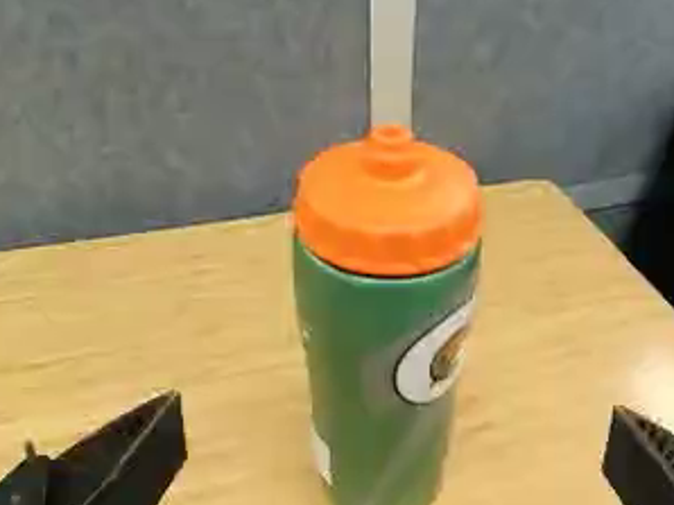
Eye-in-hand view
Could you check if the green bottle located at (374, 361) is closer to the camera than 0.4 m?
yes
From this vantage point, how far off is the surface at (401, 3)? Reply in plain English.
The z-distance from the camera to the surface at (401, 3) is 0.48 m.
